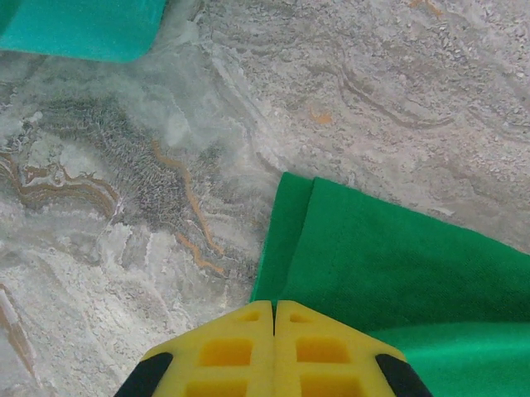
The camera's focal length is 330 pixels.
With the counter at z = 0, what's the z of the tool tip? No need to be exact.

The tips are 6 centimeters up.

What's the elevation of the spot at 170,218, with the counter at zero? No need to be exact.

It's 0 centimeters up.

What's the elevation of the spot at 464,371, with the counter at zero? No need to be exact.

It's 2 centimeters up.

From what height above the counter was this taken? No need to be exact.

It's 15 centimeters up.

